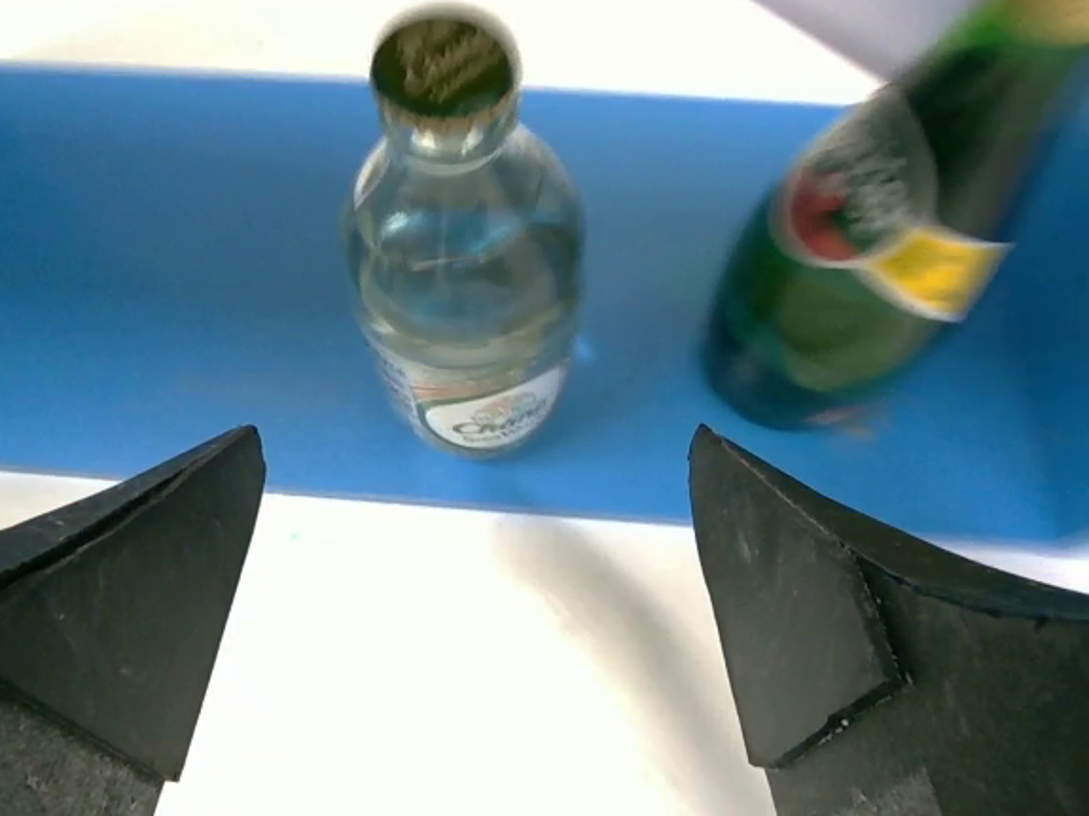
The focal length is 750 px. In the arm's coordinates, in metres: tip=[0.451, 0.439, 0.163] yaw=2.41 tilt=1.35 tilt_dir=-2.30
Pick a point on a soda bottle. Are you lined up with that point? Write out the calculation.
Soda bottle: pixel (464, 224)
Where the gripper would land if lowered straight down: (497, 577)
Gap right in the image ≈ -0.002 m
Gap up in the image ≈ 0.049 m
Image right, in the arm's axes = (cos(yaw), sin(yaw)) = (cos(2.41), sin(2.41)) = (-0.744, 0.668)
Image up, in the arm's axes = (-sin(yaw), cos(yaw)) = (-0.668, -0.744)
Move = gap right × image right + gap up × image up = -0.002 × (-0.744, 0.668) + 0.049 × (-0.668, -0.744) = (-0.031, -0.038) m
Goal = tip + move = (0.451, 0.439) + (-0.031, -0.038) = (0.420, 0.401) m
Length of the move = √((-0.031)² + (-0.038)²) = 0.049 m
Lined up (within 0.02 m)? 0.049 ≥ 0.02, so no
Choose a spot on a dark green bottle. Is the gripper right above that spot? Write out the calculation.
Dark green bottle: pixel (872, 248)
Where the gripper would land if lowered straight down: (497, 577)
Gap right in the image ≈ 0.096 m
Gap up in the image ≈ 0.056 m
Image right, in the arm's axes = (cos(yaw), sin(yaw)) = (cos(2.41), sin(2.41)) = (-0.744, 0.668)
Image up, in the arm's axes = (-sin(yaw), cos(yaw)) = (-0.668, -0.744)
Move = gap right × image right + gap up × image up = 0.096 × (-0.744, 0.668) + 0.056 × (-0.668, -0.744) = (-0.109, 0.022) m
Goal = tip + move = (0.451, 0.439) + (-0.109, 0.022) = (0.342, 0.461) m
Length of the move = √((-0.109)² + 0.022²) = 0.111 m
Lined up (within 0.02 m)? 0.111 ≥ 0.02, so no
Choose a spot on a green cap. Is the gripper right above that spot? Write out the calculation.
Green cap: pixel (447, 63)
Where the gripper would land if lowered straight down: (497, 577)
Gap right in the image ≈ -0.002 m
Gap up in the image ≈ 0.056 m
Image right, in the arm's axes = (cos(yaw), sin(yaw)) = (cos(2.41), sin(2.41)) = (-0.744, 0.668)
Image up, in the arm's axes = (-sin(yaw), cos(yaw)) = (-0.668, -0.744)
Move = gap right × image right + gap up × image up = -0.002 × (-0.744, 0.668) + 0.056 × (-0.668, -0.744) = (-0.036, -0.043) m
Goal = tip + move = (0.451, 0.439) + (-0.036, -0.043) = (0.415, 0.396) m
Length of the move = √((-0.036)² + (-0.043)²) = 0.056 m
Lined up (within 0.02 m)? 0.056 ≥ 0.02, so no
